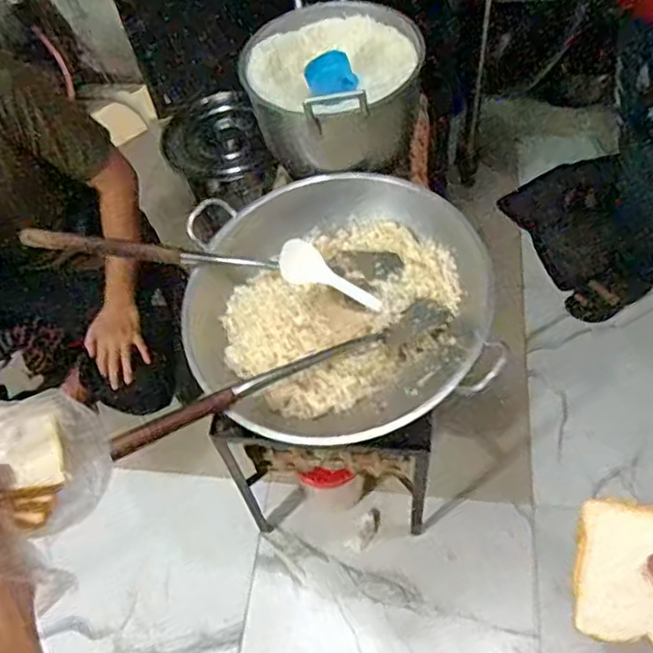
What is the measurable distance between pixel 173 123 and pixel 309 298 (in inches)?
39.81

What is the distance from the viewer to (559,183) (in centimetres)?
193.1

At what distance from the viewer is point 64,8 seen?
88.46 inches

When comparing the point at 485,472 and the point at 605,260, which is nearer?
the point at 485,472

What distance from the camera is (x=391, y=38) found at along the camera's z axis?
1.117 m

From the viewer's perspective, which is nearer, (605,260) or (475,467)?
(475,467)

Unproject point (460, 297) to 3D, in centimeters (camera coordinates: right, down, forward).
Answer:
(21.2, -4.6, 103.4)

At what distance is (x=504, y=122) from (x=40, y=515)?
176.7 cm

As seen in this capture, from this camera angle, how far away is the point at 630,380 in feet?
5.881

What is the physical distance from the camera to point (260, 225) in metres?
1.149

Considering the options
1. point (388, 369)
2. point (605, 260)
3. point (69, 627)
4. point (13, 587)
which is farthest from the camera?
point (605, 260)

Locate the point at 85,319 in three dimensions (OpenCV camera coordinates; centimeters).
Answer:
(-49.0, -1.6, 135.0)

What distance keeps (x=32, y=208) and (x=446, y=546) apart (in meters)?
1.118

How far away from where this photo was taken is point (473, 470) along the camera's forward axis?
1533 millimetres

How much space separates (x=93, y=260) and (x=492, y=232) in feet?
3.735

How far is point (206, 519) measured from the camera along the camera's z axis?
59.14 inches

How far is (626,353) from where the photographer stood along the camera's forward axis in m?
1.801

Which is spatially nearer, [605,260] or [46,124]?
[46,124]

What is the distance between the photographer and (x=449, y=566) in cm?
146.5

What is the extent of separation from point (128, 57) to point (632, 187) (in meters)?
1.783

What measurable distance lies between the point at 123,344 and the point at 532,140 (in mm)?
1362

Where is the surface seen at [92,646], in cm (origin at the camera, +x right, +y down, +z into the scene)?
(-48.6, 66.5, 140.5)

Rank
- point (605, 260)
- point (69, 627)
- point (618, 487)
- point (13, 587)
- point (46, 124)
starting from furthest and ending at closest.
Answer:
point (605, 260)
point (618, 487)
point (69, 627)
point (46, 124)
point (13, 587)
